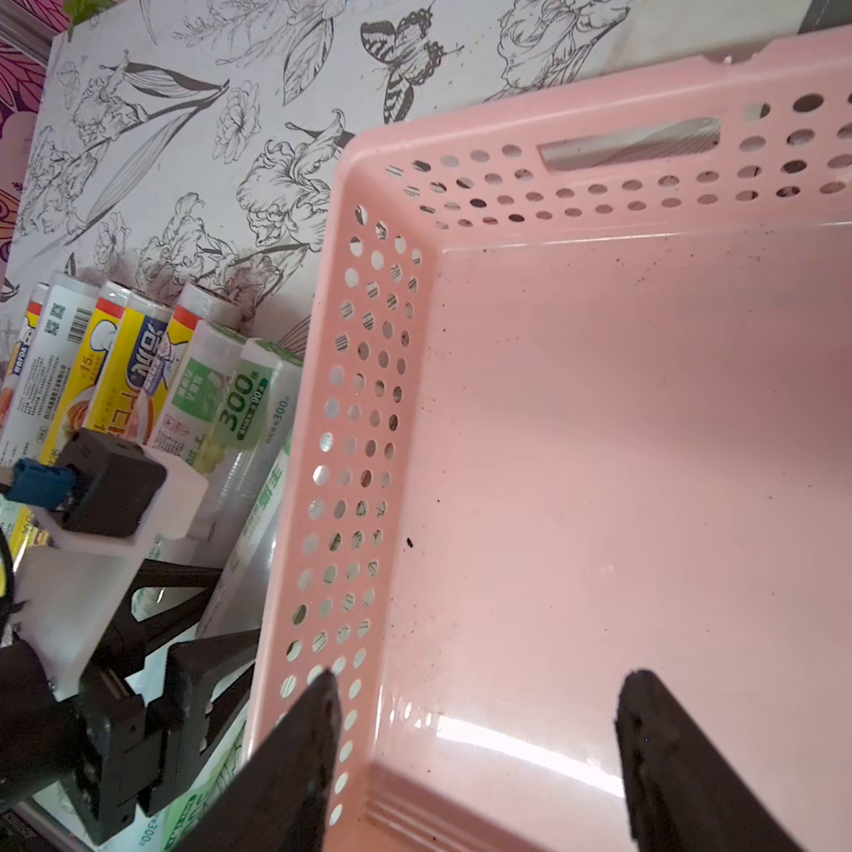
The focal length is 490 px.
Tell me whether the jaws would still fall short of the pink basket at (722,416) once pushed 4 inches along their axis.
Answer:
yes
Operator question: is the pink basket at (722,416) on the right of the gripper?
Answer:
yes
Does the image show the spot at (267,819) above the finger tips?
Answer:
no
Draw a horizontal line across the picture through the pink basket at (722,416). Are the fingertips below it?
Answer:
yes
